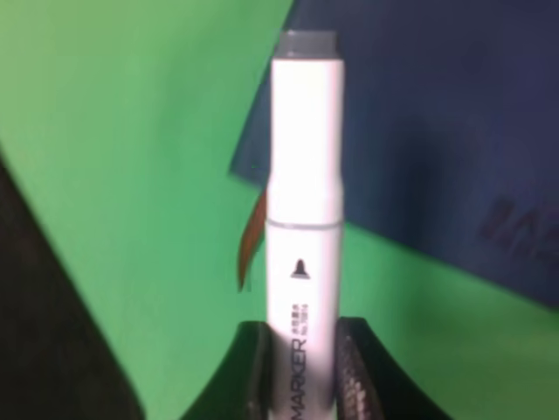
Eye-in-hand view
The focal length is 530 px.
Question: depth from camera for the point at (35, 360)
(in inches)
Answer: 9.4 in from the camera.

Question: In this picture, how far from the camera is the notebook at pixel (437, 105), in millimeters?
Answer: The camera is 208 mm from the notebook at pixel (437, 105).

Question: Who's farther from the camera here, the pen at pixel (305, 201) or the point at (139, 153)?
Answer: It would be the point at (139, 153).

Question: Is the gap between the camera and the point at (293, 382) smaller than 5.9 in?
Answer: yes

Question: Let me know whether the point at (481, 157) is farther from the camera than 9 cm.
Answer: yes

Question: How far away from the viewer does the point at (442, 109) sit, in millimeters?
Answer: It's 208 mm away.

